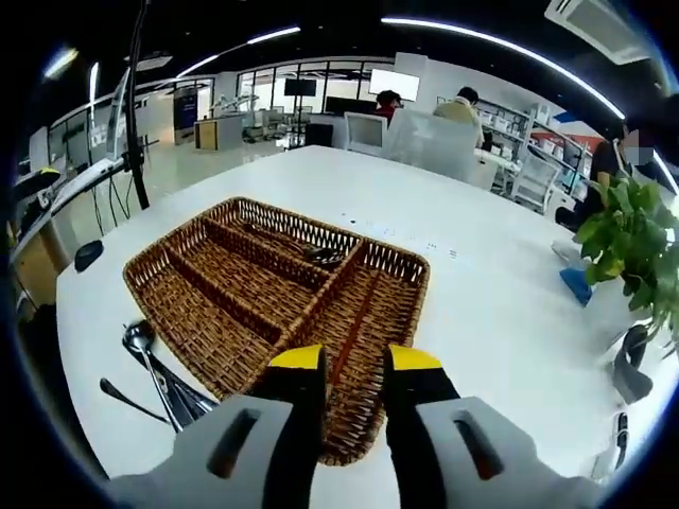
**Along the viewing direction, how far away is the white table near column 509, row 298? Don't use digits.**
Thirty-one centimetres.

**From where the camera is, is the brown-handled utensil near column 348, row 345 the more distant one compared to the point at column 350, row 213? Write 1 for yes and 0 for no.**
0

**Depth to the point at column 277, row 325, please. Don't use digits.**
Eighteen centimetres.

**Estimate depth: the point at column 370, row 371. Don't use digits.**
Twenty centimetres.

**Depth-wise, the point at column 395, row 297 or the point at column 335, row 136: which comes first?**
The point at column 395, row 297.

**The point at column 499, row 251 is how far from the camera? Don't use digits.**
Forty-three centimetres.

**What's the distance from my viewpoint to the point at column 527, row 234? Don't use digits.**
Fifty-four centimetres.

